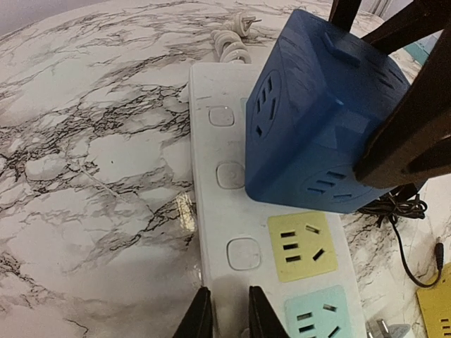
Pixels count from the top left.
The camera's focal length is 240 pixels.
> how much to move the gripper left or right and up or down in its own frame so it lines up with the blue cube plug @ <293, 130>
20 mm to the right / 68 mm up.
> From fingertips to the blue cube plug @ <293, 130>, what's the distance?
Approximately 72 mm.
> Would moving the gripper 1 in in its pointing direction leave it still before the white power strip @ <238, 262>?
No
